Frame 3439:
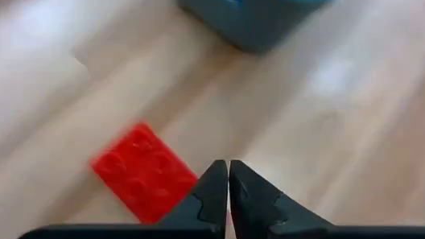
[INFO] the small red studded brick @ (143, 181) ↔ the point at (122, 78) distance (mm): 67
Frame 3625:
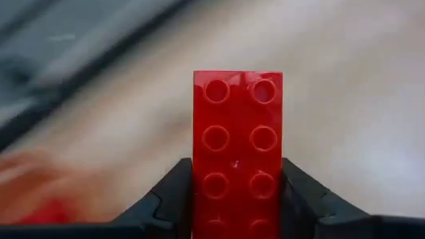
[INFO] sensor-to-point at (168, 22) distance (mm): 240
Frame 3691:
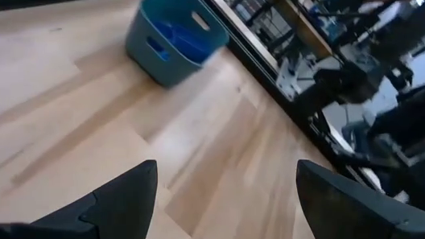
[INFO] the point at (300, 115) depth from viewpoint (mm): 555
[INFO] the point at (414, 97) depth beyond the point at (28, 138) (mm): 1890
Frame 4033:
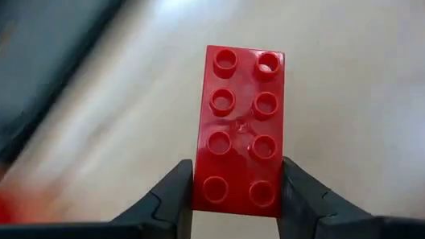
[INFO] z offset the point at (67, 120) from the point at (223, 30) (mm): 60
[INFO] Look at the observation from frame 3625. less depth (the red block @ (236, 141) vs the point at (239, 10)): red block @ (236, 141)
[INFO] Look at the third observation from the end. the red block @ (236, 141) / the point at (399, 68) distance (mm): 176
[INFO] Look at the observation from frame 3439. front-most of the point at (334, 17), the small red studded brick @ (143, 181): small red studded brick @ (143, 181)
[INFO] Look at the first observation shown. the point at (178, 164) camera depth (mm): 126
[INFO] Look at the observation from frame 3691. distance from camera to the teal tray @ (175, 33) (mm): 372
